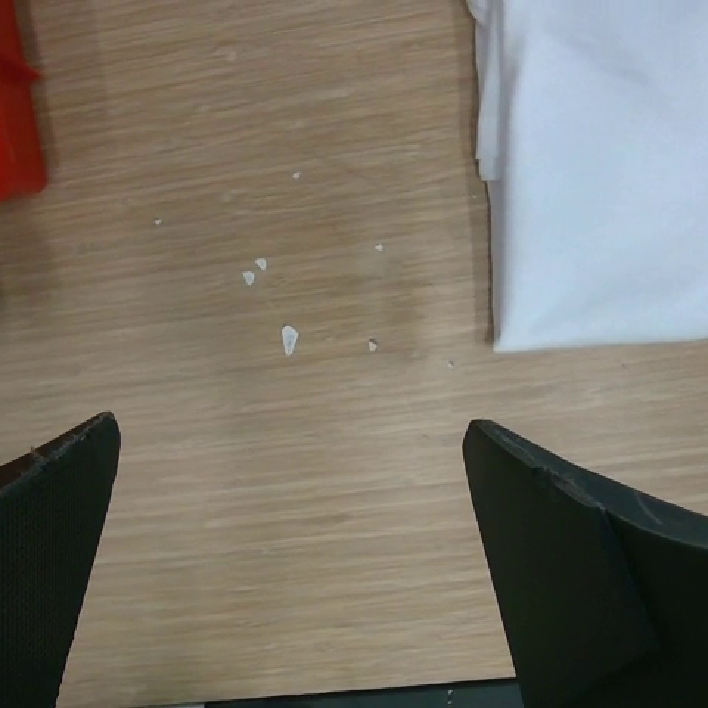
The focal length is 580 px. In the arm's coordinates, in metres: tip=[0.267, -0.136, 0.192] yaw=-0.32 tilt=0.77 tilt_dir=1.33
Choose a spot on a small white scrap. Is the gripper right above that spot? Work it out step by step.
Small white scrap: at (289, 335)
Going straight down, the gripper lands at: (323, 356)
Error right in the image ≈ -0.019 m
Error up in the image ≈ 0.012 m
Image right, in the arm's axes = (cos(yaw), sin(yaw)) = (cos(-0.32), sin(-0.32)) = (0.949, -0.315)
Image up, in the arm's axes = (-sin(yaw), cos(yaw)) = (0.315, 0.949)
Move = error right * image right + error up * image up = -0.019 * (0.949, -0.315) + 0.012 * (0.315, 0.949) = (-0.014, 0.017) m
Target = tip + move = (0.267, -0.136) + (-0.014, 0.017) = (0.253, -0.119) m
Distance to move = sqrt((-0.014)^2 + 0.017^2) = 0.022 m
Lined up (within 0.02 m)? 0.022 >= 0.02, so no
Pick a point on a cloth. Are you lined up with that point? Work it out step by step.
Cloth: at (630, 114)
Going straight down, the gripper lands at: (323, 356)
Error right in the image ≈ 0.145 m
Error up in the image ≈ 0.120 m
Image right, in the arm's axes = (cos(yaw), sin(yaw)) = (cos(-0.32), sin(-0.32)) = (0.949, -0.315)
Image up, in the arm's axes = (-sin(yaw), cos(yaw)) = (0.315, 0.949)
Move = error right * image right + error up * image up = 0.145 * (0.949, -0.315) + 0.120 * (0.315, 0.949) = (0.175, 0.068) m
Target = tip + move = (0.267, -0.136) + (0.175, 0.068) = (0.442, -0.068) m
Distance to move = sqrt(0.175^2 + 0.068^2) = 0.188 m
Lined up (within 0.02 m)? 0.188 >= 0.02, so no
